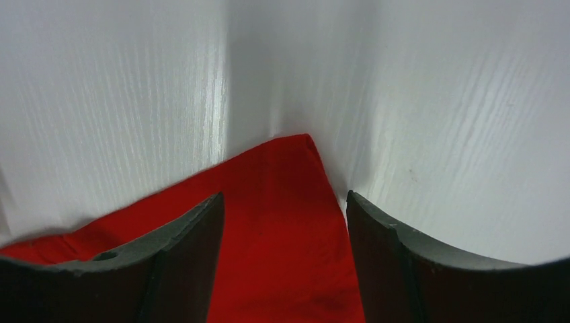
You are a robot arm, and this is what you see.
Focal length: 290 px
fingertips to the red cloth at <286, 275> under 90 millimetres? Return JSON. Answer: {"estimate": true}
